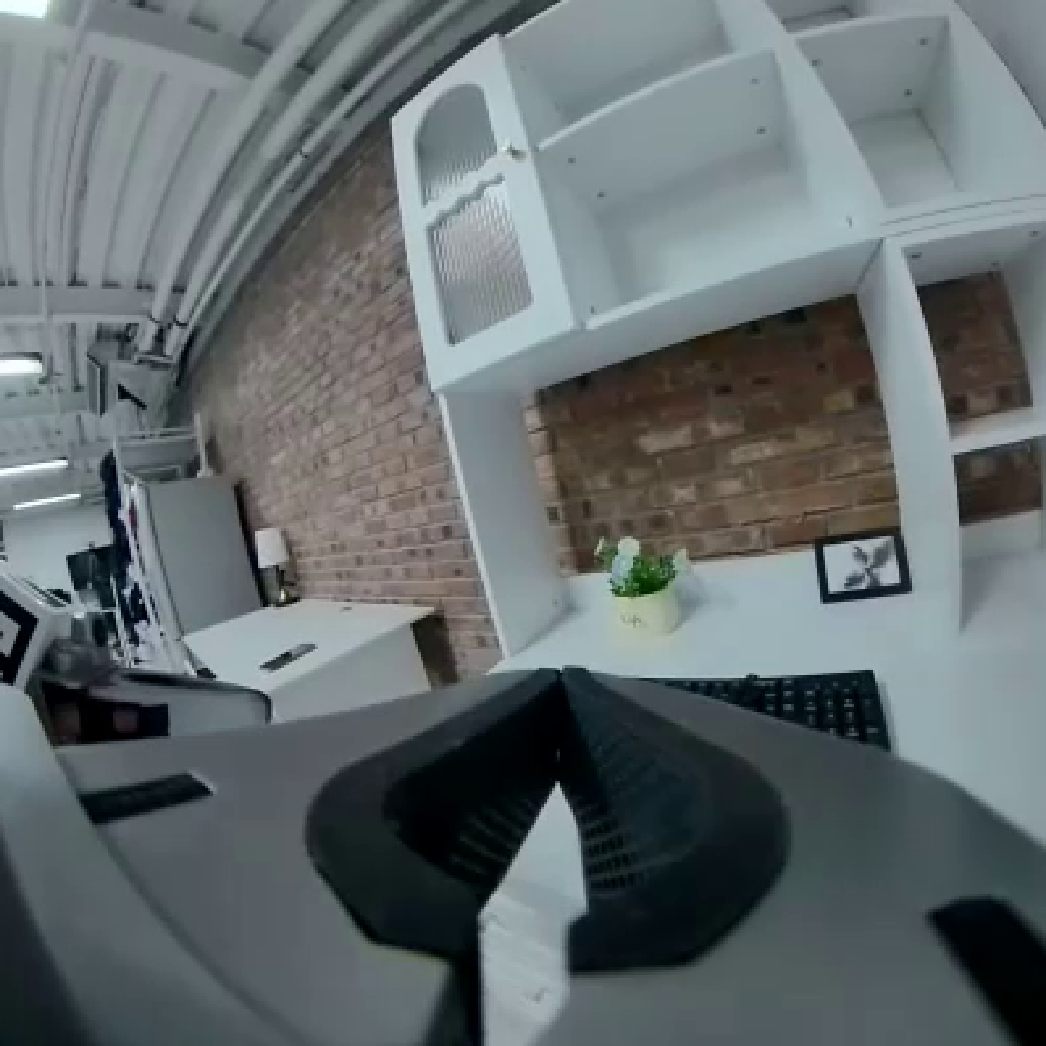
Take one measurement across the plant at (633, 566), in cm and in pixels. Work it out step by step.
Actual size ~ 14.2 cm
Edge pixels: (603, 566), (689, 566)
Apparent size = 689 - 603 = 86 px
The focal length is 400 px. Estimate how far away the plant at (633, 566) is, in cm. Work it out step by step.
Depth = focal length * actual size / apparent size = 400 * 14.2 / 86 = 66.0 cm
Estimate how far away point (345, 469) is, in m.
1.361
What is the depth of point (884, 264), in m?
0.369
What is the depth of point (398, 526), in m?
1.253
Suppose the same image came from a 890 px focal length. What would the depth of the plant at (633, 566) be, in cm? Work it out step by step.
Depth = focal length * actual size / apparent size = 890 * 14.2 / 86 = 147.0 cm
